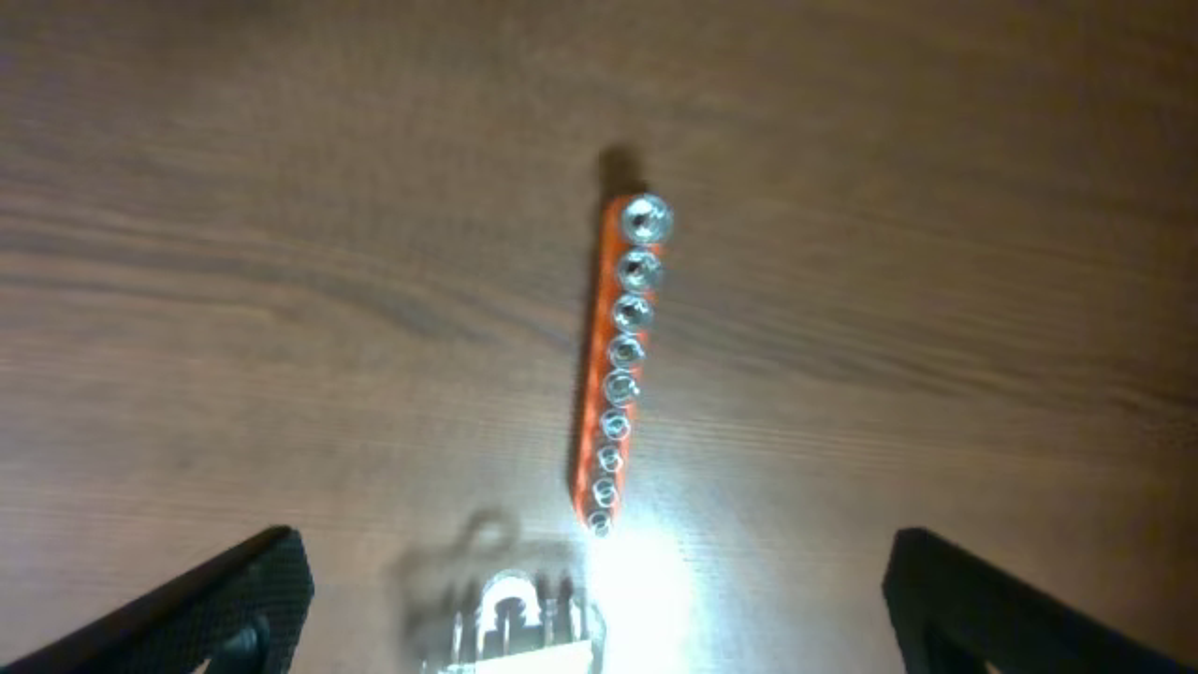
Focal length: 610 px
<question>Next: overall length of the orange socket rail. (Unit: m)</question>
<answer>My estimate is 0.120 metres.</answer>
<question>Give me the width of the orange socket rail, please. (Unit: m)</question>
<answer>Around 0.020 metres, I'd say.</answer>
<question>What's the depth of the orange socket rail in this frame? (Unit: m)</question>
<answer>Around 0.206 metres.</answer>
